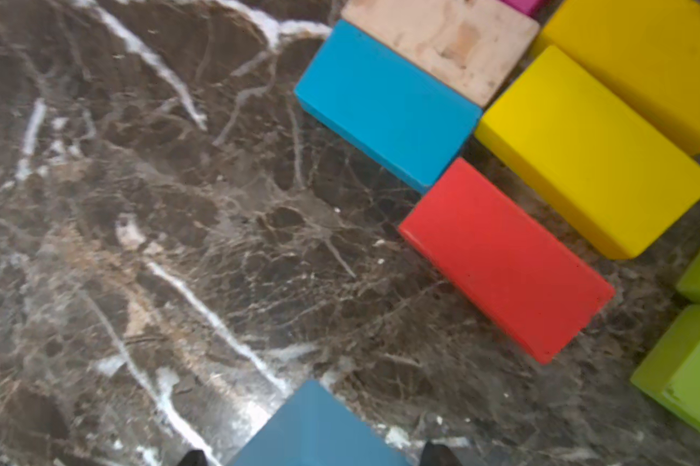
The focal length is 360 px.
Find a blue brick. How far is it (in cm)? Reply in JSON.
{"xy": [403, 117], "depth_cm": 12.4}
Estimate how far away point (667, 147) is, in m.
0.106
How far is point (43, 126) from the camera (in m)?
0.175
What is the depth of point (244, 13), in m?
0.153
